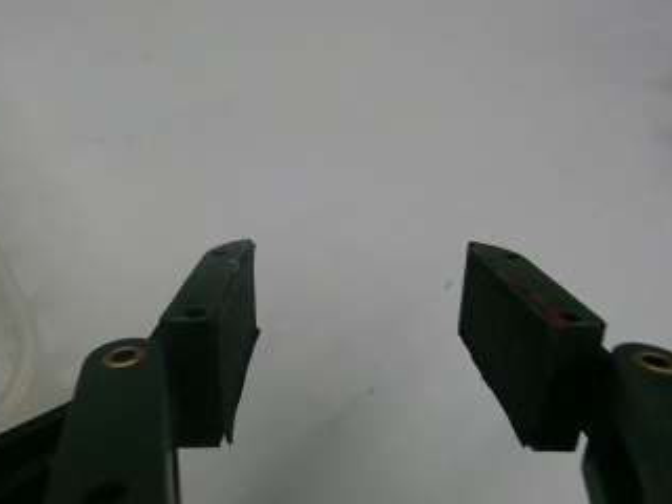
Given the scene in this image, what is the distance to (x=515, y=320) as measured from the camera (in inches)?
3.21

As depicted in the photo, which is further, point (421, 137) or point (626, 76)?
point (626, 76)

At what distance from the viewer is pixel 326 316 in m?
0.160

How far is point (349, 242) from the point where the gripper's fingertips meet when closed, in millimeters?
70

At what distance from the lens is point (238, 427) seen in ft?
0.435

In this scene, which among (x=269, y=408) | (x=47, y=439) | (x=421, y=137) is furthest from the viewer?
(x=421, y=137)

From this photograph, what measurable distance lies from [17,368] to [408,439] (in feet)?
0.395

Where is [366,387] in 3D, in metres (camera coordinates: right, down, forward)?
(0.010, 0.043, 0.146)

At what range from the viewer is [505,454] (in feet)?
0.453

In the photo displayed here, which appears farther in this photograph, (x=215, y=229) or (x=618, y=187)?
(x=618, y=187)

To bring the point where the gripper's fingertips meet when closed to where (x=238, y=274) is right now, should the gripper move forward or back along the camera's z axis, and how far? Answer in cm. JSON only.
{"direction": "back", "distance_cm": 2.5}

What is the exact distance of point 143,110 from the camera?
0.219 meters

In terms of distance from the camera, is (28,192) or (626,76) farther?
(626,76)

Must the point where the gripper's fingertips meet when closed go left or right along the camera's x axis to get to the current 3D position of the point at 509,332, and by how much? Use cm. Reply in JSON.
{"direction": "right", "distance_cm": 2.7}

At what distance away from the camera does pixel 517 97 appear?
10.49 inches

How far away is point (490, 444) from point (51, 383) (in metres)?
0.134

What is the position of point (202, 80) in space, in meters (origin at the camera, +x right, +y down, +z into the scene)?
(-0.071, -0.091, 0.240)

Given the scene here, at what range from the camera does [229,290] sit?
0.271ft

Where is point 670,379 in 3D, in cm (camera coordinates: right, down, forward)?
(4.6, 1.8, 6.5)

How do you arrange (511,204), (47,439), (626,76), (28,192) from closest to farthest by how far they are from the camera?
1. (47,439)
2. (28,192)
3. (511,204)
4. (626,76)

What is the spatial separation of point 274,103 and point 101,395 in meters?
0.200

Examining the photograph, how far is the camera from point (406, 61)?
0.277 meters

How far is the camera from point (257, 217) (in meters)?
0.184

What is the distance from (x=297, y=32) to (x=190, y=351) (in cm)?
26.3

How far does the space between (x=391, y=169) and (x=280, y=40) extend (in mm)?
124

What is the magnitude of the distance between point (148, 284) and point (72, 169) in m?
0.072

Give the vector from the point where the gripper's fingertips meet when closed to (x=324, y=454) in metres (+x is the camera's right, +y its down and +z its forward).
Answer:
(-0.008, 0.051, 0.017)
